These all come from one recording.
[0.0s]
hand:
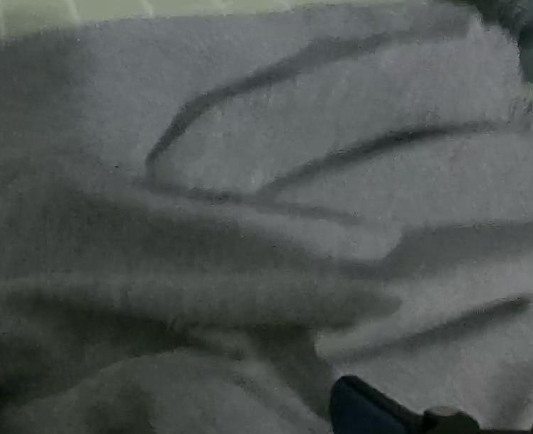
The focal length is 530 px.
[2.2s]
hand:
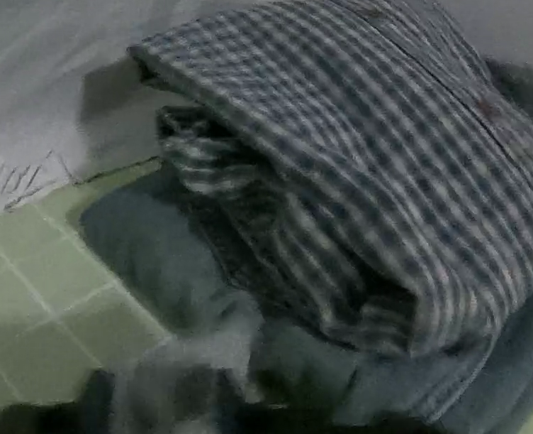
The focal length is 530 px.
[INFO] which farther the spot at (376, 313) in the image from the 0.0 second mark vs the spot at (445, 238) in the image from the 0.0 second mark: The spot at (445, 238) in the image from the 0.0 second mark
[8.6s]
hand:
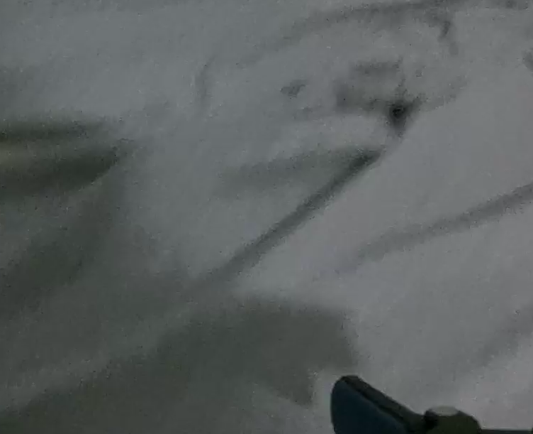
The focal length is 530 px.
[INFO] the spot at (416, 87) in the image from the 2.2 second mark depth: 25.0cm
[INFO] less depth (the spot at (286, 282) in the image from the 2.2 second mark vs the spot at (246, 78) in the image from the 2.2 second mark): The spot at (286, 282) in the image from the 2.2 second mark
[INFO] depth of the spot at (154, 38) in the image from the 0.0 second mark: 23.4cm
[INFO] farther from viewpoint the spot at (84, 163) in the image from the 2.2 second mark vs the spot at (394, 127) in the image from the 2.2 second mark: The spot at (84, 163) in the image from the 2.2 second mark
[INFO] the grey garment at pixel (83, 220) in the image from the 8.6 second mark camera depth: 21.3cm
